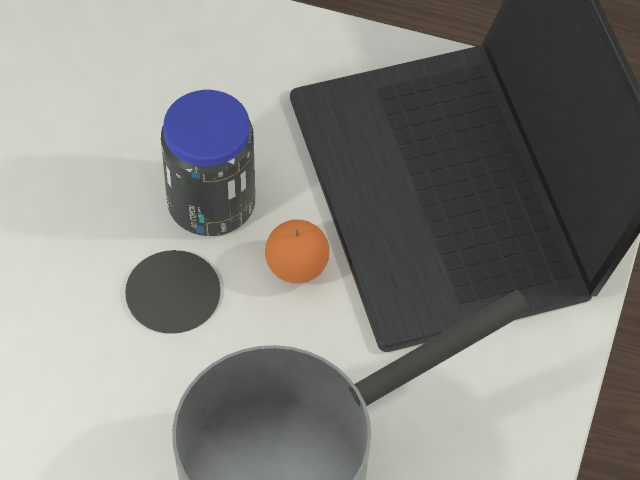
the depth at the coaster seen at x=172, y=291? Tell me briefly.
=> 6.0 ft or so.
Distance, the coaster seen at x=172, y=291 to the laptop seen at x=482, y=170? Tell me briefly.
=> Approximately 1.1 ft.
How far is the spot at pixel x=433, y=282 located from the jar seen at x=208, y=162? Tell me briefly.
=> Roughly 0.8 ft in a straight line.
Tell me the distance from the viewpoint to the jar seen at x=208, y=162. Tell me briefly.
=> Close to 5.8 ft.
